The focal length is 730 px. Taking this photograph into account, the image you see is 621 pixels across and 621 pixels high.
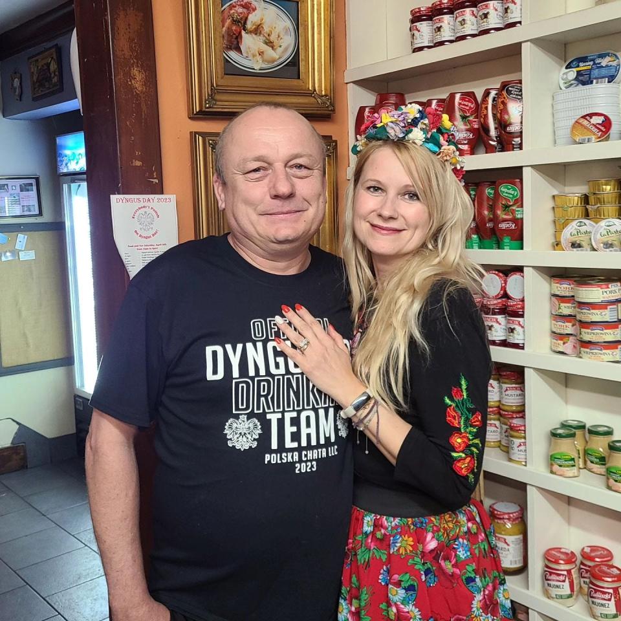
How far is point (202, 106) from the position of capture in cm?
196

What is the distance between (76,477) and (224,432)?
3.65m

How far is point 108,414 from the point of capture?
1354mm

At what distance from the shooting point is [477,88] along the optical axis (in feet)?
7.13

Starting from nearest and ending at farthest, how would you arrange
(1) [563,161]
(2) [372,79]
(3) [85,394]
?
(1) [563,161] < (2) [372,79] < (3) [85,394]

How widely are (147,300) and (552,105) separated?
1.18 metres

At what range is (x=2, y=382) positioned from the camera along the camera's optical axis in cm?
479

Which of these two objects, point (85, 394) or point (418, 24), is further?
point (85, 394)

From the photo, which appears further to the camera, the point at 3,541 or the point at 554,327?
the point at 3,541

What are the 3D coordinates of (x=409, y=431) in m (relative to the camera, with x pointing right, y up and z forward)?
(0.18, -0.23, 1.36)

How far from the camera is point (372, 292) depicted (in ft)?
5.32

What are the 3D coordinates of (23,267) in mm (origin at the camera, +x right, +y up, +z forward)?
(-1874, 281, 4793)

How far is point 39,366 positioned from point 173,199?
338 centimetres

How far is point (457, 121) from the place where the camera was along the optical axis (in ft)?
6.77

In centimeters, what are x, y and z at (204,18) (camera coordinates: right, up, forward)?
(-28, 77, 194)

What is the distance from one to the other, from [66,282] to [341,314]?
149 inches

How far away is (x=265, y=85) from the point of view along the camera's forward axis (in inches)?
82.3

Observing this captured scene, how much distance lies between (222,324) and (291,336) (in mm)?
135

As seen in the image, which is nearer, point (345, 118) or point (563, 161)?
point (563, 161)

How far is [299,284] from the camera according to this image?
5.00 feet

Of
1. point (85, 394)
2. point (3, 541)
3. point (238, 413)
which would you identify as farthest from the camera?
point (85, 394)

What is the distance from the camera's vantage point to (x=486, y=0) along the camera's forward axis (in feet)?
6.31

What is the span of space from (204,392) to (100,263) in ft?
2.34
